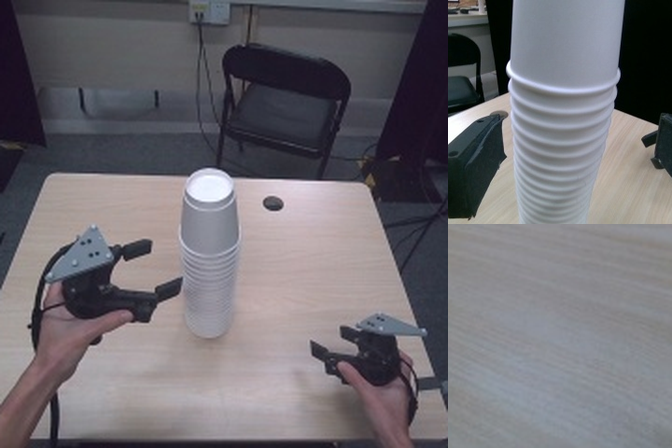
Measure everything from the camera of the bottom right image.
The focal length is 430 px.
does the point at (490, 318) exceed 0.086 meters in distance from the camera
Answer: Yes.
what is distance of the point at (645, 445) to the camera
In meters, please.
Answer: Approximately 0.14 meters.
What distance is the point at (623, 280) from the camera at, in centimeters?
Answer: Approximately 17 centimeters.
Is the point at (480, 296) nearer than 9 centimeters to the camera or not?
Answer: No.
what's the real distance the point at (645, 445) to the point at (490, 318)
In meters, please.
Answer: Approximately 0.07 meters.
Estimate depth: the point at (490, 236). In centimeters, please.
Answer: Approximately 19 centimeters.
